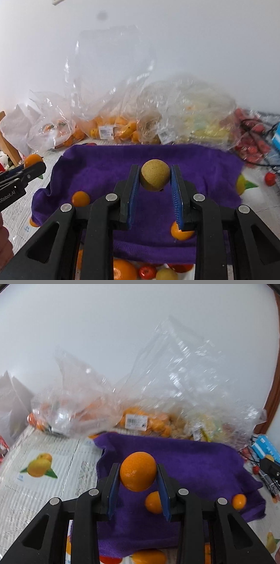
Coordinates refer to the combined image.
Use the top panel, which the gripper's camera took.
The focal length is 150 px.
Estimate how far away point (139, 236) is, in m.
0.180
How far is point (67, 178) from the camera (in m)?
0.278
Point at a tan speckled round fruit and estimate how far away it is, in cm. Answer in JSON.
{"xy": [155, 177], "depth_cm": 10.9}
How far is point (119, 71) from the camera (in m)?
0.260
